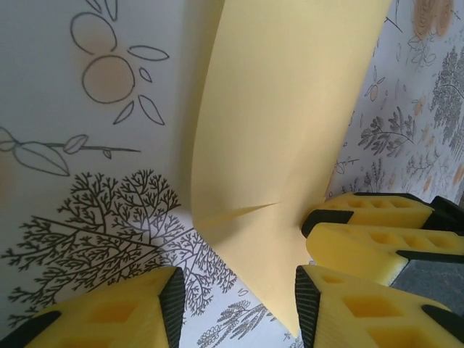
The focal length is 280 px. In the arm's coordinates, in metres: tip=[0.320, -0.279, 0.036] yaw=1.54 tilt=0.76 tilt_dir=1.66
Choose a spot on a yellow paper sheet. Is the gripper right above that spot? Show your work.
Yellow paper sheet: at (291, 59)
Going straight down, the gripper lands at: (203, 251)
Gap right in the image ≈ 0.043 m
Gap up in the image ≈ 0.067 m
Image right, in the arm's axes = (cos(yaw), sin(yaw)) = (cos(1.54), sin(1.54)) = (0.031, 1.000)
Image up, in the arm's axes = (-sin(yaw), cos(yaw)) = (-1.000, 0.031)
Move = gap right × image right + gap up × image up = 0.043 × (0.031, 1.000) + 0.067 × (-1.000, 0.031) = (-0.066, 0.045) m
New position = tip + move = (0.320, -0.279) + (-0.066, 0.045) = (0.254, -0.234) m
Length of the move = √((-0.066)² + 0.045²) = 0.080 m
Lined up (within 0.02 m)? 0.080 ≥ 0.02, so no
